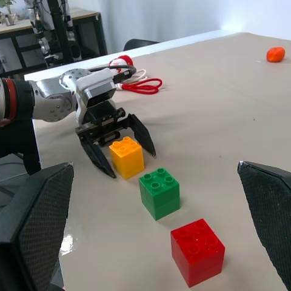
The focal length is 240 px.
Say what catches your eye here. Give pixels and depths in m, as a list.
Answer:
- red cube (197, 250): 0.177 m

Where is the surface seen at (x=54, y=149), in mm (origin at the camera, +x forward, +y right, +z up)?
(378, -146, -6)

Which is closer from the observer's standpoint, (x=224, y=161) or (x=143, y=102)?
(x=224, y=161)

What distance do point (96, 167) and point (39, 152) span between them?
0.113 m

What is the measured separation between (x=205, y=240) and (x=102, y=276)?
94 millimetres

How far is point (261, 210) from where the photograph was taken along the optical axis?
87 millimetres

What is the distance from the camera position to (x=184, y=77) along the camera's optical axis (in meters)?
0.573

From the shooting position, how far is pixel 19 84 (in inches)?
13.25

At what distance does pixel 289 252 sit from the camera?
7.2 cm

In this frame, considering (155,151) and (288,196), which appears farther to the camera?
(155,151)

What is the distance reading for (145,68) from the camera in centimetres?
65.4

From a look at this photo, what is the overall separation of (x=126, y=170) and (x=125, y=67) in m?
0.172

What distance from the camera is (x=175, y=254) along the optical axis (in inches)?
7.90

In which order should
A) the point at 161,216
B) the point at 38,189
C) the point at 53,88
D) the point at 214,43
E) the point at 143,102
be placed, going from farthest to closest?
the point at 214,43
the point at 143,102
the point at 53,88
the point at 161,216
the point at 38,189

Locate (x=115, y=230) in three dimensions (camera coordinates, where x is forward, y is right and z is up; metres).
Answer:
(0.242, -0.030, -0.086)

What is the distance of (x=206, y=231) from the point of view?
0.620ft

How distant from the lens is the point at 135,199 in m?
0.275

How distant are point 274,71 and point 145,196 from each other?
18.51 inches
